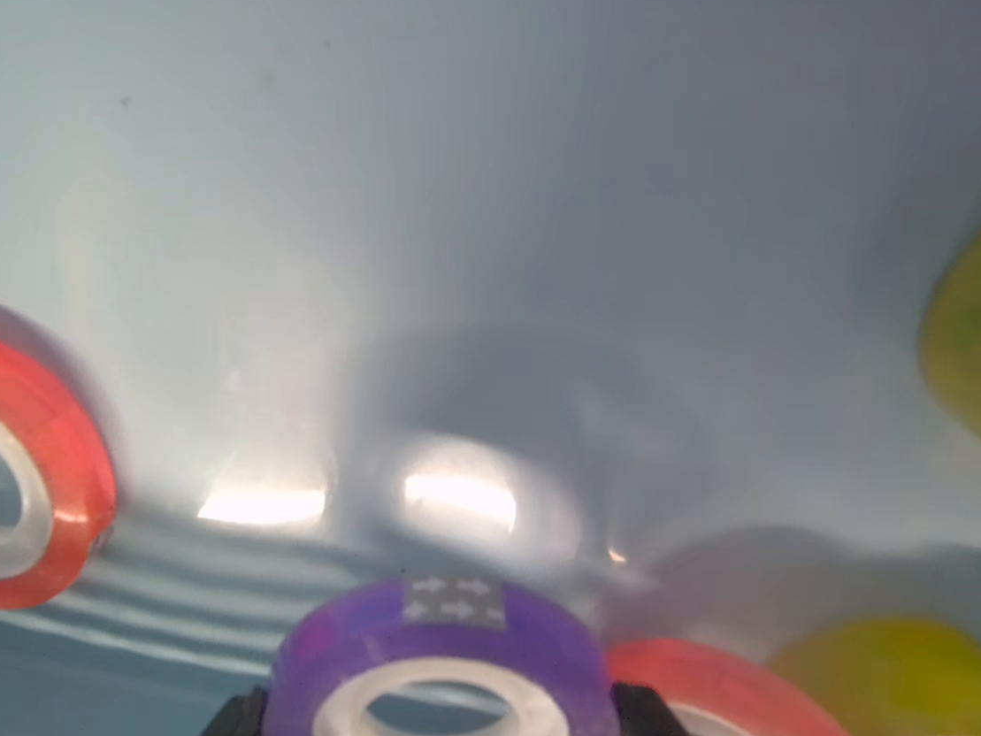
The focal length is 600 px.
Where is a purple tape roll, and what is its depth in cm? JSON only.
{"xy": [462, 630], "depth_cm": 7.3}
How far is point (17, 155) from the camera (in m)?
0.090
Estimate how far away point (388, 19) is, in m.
0.079
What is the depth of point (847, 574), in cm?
10.5
